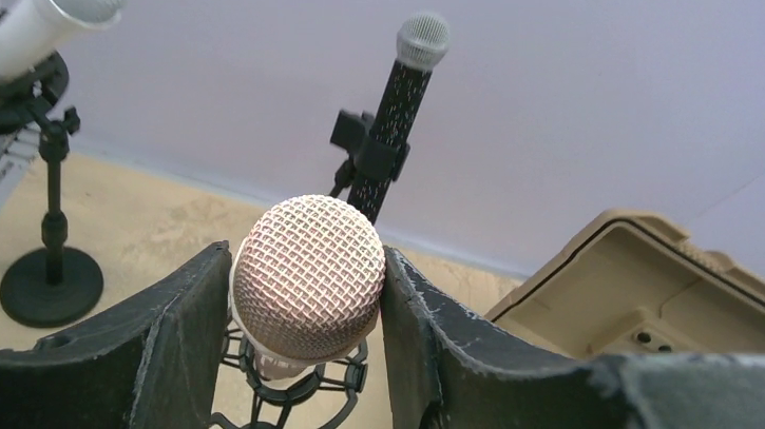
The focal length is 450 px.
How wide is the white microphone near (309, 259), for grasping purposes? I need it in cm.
about 4.6 cm
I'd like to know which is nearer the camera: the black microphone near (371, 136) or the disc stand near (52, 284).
the black microphone
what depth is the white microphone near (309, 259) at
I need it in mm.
about 122 mm
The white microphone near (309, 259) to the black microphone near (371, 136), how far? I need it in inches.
about 14.0 in
